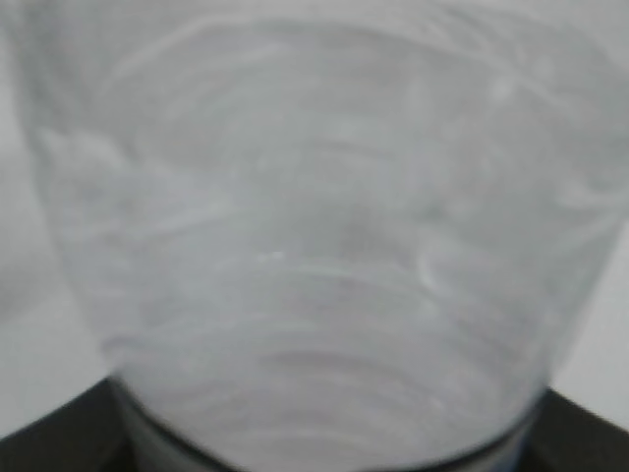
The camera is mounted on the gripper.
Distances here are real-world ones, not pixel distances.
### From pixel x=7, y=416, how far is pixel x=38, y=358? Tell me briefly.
Just about 3.2 cm.

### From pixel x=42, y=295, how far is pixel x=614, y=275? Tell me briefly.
Just about 35.3 cm.

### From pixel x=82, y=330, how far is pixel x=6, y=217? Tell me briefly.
Just about 10.9 cm.

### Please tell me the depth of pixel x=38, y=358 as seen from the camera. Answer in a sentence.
It's 24.2 cm away.

